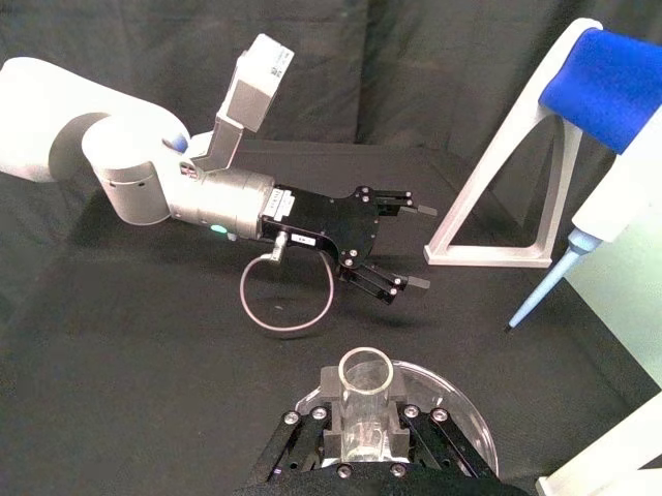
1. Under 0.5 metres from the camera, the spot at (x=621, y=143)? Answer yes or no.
Yes.
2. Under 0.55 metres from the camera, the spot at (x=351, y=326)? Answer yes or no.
Yes.
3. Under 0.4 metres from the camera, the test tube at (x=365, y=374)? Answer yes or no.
Yes.
